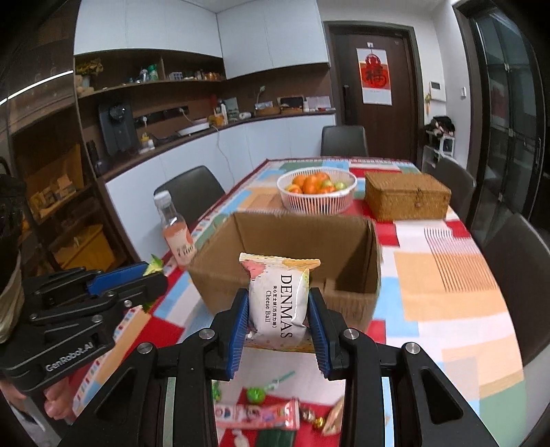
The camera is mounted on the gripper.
Give me the depth of the Cheese Ball bag at (280, 303). In cm, please. 10.2 centimetres.
What depth does the camera see the spot at pixel (392, 295) at, in cm? 33.9 centimetres.
Checking: how far is the spot at pixel (431, 204) from my camera right now, in cm? 48.2 centimetres.
So is the table at (447, 289) further from the camera than 50 centimetres, would you say? No.
Depth order question: does the spot at pixel (167, 103) come after the spot at pixel (319, 384) going away from the camera? Yes.
How far away does the spot at pixel (179, 172) sit from the point where this was shot, in cm? 118.5 centimetres.
